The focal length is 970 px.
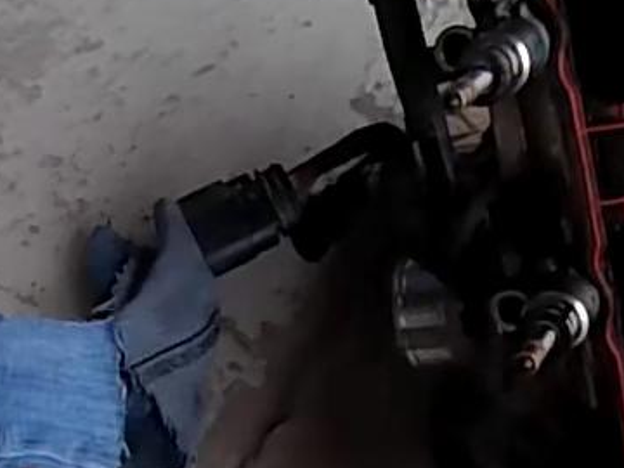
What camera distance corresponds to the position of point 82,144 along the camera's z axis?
606mm

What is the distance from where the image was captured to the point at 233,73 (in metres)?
0.631

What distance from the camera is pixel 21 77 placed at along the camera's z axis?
0.622 meters

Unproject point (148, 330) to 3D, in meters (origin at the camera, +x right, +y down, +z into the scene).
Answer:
(-0.087, 0.051, 0.503)

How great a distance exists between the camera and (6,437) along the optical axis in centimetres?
35.1

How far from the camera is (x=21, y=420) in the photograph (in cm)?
35.6

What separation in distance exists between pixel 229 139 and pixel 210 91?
3.7 centimetres

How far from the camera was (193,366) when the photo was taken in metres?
0.515

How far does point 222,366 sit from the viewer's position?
21.48 inches

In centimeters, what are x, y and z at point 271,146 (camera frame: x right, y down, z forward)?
(-2.7, -5.4, 61.2)

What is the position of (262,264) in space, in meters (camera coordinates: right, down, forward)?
(-0.030, 0.018, 0.568)

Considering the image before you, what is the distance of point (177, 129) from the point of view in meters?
0.615

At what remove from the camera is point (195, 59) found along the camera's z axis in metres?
0.635
